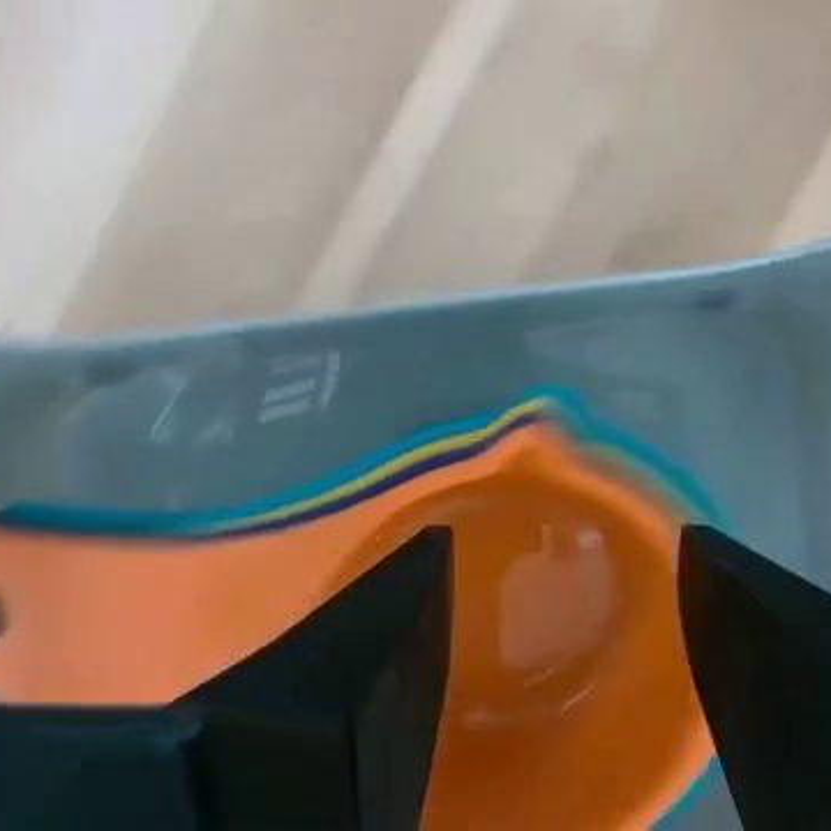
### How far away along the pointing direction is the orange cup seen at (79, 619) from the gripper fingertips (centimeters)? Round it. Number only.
1

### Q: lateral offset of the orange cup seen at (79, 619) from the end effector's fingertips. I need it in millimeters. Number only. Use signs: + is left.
80

